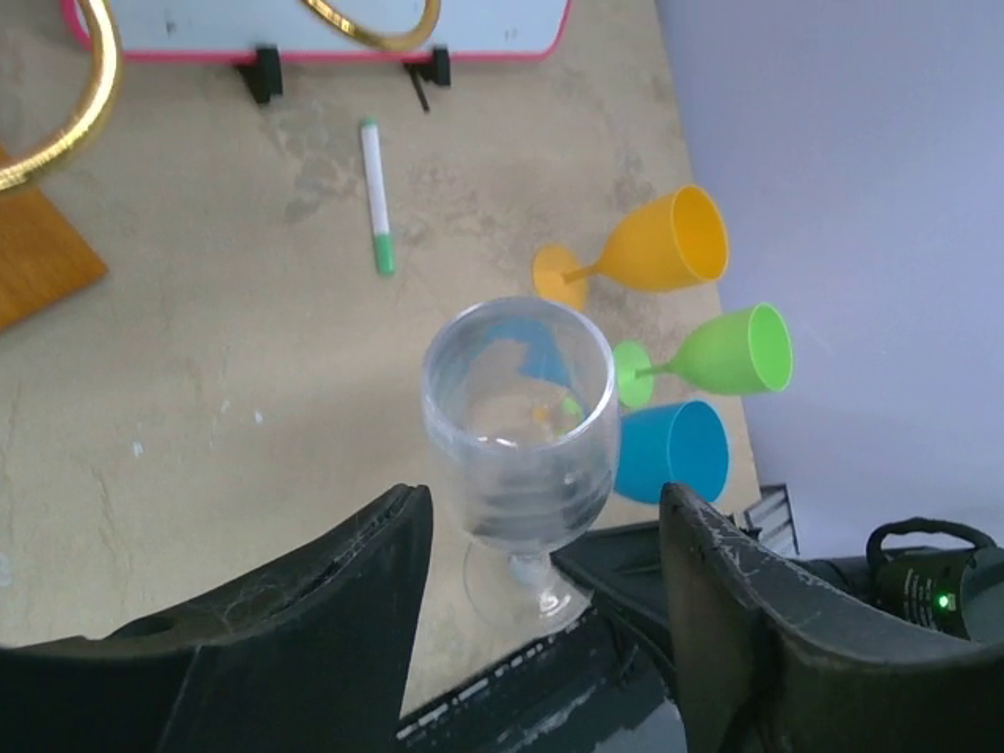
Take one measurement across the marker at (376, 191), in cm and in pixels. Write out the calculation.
Real size: about 12.5 cm
Opposite edges: (368, 118), (386, 275)
Size in pixels = sqrt((386 - 368)^2 + (275 - 118)^2) = 158 px
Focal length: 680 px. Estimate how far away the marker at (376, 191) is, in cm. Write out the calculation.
Depth = focal length * real size / size in pixels = 680 * 12.5 / 158 = 53.8 cm
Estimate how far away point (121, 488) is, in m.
0.377
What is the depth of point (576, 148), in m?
0.724
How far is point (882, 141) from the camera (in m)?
0.777
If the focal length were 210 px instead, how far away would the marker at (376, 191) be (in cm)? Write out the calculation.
Depth = focal length * real size / size in pixels = 210 * 12.5 / 158 = 16.6 cm
